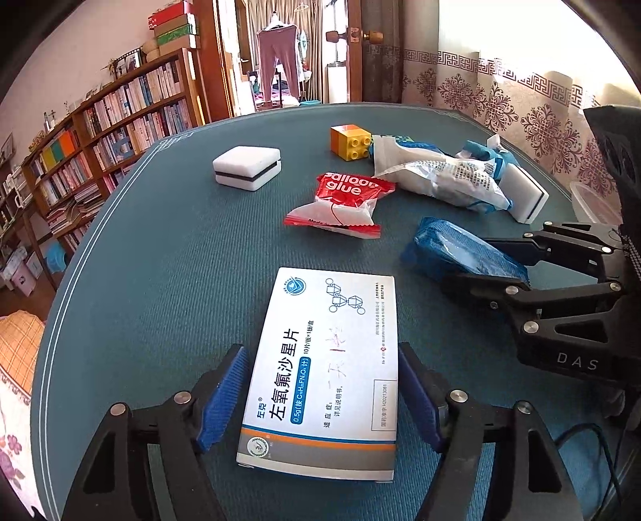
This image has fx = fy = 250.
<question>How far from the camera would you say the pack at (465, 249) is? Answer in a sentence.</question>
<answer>The range from the camera to the pack at (465, 249) is 13.3 cm.</answer>
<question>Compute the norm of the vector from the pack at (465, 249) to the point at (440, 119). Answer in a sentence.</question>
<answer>The real-world distance between the pack at (465, 249) and the point at (440, 119) is approximately 45.6 cm.</answer>
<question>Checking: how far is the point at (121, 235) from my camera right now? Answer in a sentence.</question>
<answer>The point at (121, 235) appears at a camera distance of 20.0 cm.</answer>
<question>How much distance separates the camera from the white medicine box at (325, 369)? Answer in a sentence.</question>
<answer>Seen from the camera, the white medicine box at (325, 369) lies at a depth of 10.1 cm.</answer>
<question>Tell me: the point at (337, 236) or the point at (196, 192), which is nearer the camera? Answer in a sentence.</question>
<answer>Between the point at (337, 236) and the point at (196, 192), the lens is nearest to the point at (337, 236).</answer>
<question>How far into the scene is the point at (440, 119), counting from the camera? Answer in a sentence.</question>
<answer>The point at (440, 119) is at a depth of 40.3 cm.</answer>
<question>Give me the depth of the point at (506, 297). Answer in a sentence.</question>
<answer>From the viewpoint of this photo, the point at (506, 297) is 9.4 cm away.</answer>
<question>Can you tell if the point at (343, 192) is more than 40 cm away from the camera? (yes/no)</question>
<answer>no</answer>
